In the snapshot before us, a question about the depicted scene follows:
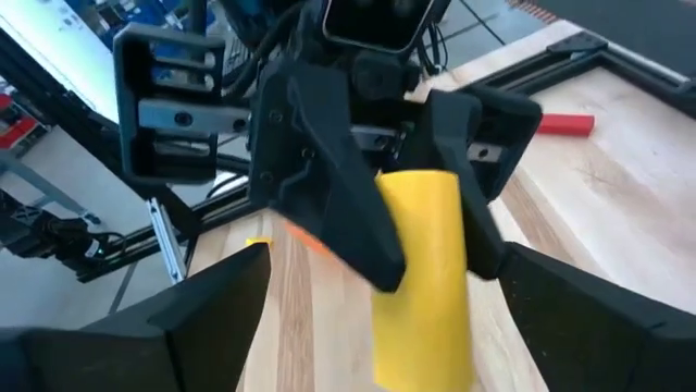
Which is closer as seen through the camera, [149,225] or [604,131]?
[604,131]

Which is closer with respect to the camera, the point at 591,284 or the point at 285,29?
the point at 591,284

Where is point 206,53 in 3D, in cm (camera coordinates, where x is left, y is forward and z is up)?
(5.5, 13.1, 5.5)

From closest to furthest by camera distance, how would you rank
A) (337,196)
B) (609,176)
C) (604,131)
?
(337,196) < (609,176) < (604,131)

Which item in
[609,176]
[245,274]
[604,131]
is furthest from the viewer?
[604,131]

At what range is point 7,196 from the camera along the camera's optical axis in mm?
639

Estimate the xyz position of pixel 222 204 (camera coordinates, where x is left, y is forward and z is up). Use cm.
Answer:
(24.6, 67.0, -0.8)

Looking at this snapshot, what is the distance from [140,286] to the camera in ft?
7.074

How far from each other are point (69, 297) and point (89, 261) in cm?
232.3

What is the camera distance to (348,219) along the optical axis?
103mm

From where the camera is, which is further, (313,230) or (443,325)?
(313,230)

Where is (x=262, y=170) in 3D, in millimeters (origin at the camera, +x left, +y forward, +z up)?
(33, 133, 11)

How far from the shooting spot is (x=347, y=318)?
408mm

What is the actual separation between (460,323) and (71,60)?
4.887m

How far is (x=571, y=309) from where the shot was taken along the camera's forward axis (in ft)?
0.244

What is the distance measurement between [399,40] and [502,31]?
266.4cm

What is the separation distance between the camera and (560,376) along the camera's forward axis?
7.9 centimetres

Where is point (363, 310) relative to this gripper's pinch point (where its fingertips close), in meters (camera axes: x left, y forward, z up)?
(-0.004, 0.297, -0.109)

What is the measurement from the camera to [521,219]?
402mm

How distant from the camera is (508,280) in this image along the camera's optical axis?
100 millimetres

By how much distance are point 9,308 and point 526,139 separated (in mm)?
3729

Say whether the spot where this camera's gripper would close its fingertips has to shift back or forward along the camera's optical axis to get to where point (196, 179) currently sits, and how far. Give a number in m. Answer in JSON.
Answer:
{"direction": "forward", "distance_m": 0.036}

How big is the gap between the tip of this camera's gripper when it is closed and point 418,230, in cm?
1.9

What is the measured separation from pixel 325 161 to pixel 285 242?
45.3 centimetres

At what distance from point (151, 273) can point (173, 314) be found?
2503mm

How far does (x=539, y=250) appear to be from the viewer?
1.208 feet

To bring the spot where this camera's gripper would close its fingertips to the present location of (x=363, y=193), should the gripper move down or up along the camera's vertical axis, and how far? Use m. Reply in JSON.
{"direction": "up", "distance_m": 0.020}
